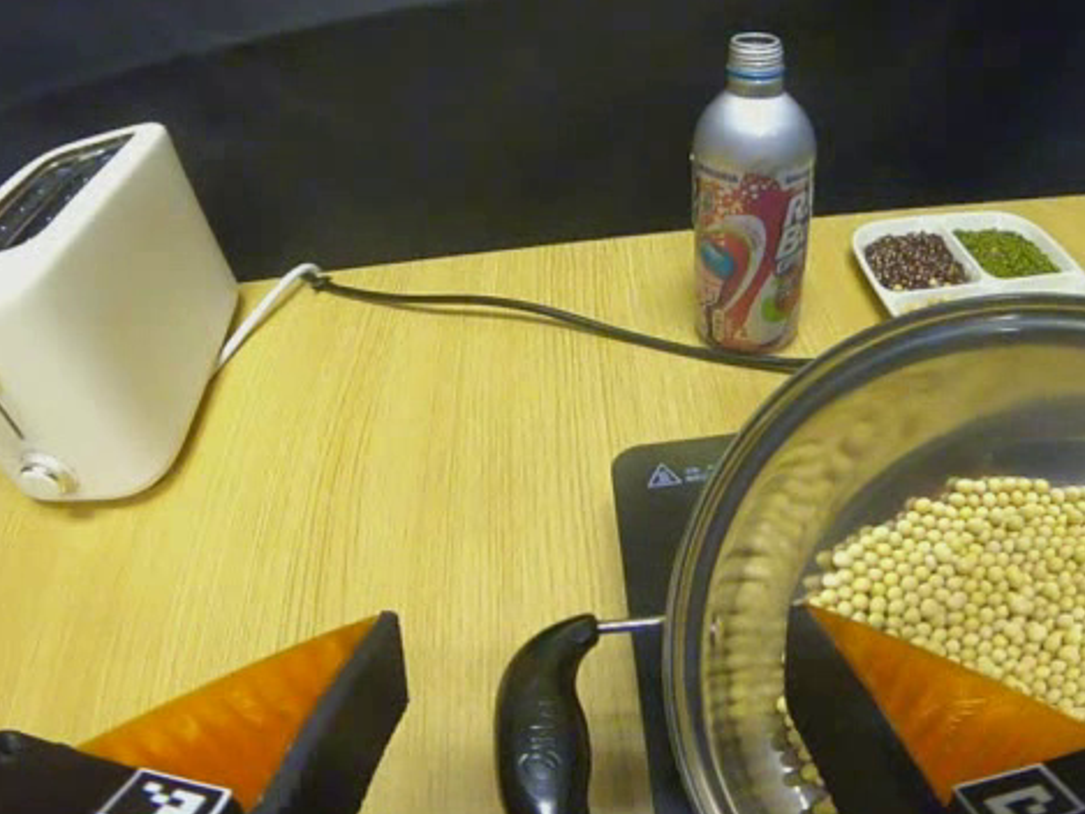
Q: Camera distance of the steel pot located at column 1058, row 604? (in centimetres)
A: about 19.0 centimetres
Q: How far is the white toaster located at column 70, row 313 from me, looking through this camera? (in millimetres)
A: about 279 millimetres
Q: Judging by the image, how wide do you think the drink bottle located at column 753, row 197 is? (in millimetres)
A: about 56 millimetres
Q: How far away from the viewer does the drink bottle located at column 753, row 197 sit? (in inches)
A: about 12.9 inches
